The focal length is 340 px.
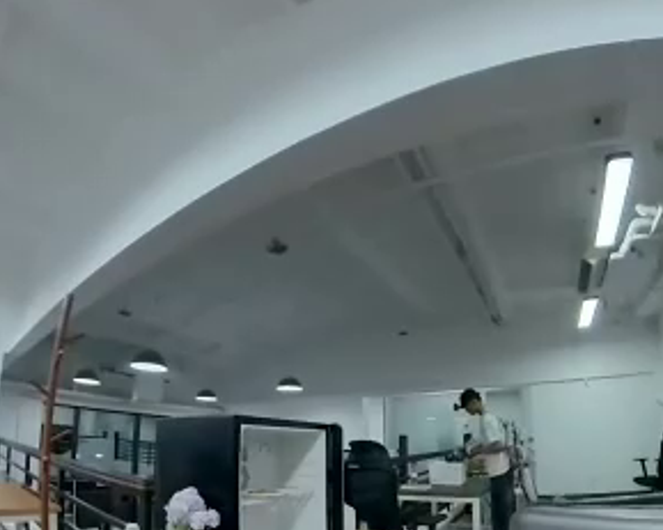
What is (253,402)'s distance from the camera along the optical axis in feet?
17.30

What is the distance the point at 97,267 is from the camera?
2.02 meters

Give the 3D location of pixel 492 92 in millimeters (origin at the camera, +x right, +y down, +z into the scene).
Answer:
(442, -527, 958)

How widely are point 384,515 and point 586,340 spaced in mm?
4582

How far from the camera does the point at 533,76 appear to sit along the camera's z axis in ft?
2.90

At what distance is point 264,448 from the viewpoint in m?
1.02

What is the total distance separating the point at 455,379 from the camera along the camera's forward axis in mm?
4681

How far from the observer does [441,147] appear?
2718 millimetres

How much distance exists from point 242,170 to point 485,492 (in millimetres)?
2743

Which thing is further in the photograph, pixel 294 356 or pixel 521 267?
pixel 294 356

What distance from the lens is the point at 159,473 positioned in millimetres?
787

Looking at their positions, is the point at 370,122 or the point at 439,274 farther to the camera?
the point at 439,274

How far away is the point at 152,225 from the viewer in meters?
1.68

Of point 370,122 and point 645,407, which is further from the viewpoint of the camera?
point 645,407

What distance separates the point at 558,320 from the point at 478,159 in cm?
339.8

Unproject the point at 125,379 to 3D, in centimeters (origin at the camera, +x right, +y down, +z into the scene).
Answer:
(-343.6, 166.9, 514.2)

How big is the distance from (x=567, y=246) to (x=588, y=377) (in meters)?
2.19
